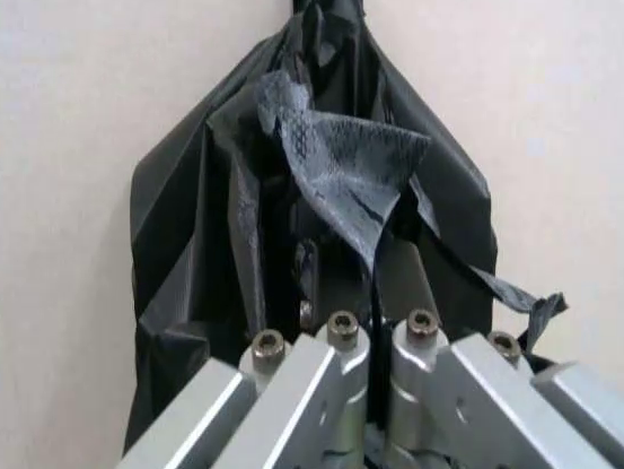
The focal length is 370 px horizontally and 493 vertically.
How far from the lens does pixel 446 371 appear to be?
0.255ft

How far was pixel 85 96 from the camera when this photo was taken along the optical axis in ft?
0.76

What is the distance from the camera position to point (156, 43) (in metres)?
0.24

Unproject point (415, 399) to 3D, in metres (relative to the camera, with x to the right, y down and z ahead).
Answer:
(0.025, 0.030, 0.088)

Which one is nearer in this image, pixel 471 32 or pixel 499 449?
pixel 499 449

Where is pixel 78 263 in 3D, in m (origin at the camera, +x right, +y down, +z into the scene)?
(-0.156, 0.015, 0.251)

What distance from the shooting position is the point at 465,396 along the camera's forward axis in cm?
7.3

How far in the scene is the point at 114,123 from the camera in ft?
0.79

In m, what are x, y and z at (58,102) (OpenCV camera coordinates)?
(-0.153, -0.060, 0.227)

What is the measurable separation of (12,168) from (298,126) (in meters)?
0.21

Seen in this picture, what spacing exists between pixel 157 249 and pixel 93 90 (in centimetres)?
8.7

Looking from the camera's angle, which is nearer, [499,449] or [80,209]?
[499,449]

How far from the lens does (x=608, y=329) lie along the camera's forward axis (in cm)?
54.8

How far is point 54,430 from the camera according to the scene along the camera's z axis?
271 mm

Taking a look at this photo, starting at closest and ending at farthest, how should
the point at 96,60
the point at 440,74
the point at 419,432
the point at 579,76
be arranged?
the point at 419,432 < the point at 96,60 < the point at 440,74 < the point at 579,76

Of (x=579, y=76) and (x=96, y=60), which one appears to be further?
(x=579, y=76)

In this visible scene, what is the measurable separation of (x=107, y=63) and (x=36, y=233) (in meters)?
0.09

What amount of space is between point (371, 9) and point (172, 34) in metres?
0.15

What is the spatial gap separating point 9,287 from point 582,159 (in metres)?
0.57

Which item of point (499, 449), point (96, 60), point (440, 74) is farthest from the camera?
point (440, 74)

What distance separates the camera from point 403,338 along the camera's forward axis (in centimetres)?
8.9

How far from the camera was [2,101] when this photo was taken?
0.22m

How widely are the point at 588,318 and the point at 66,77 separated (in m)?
0.65
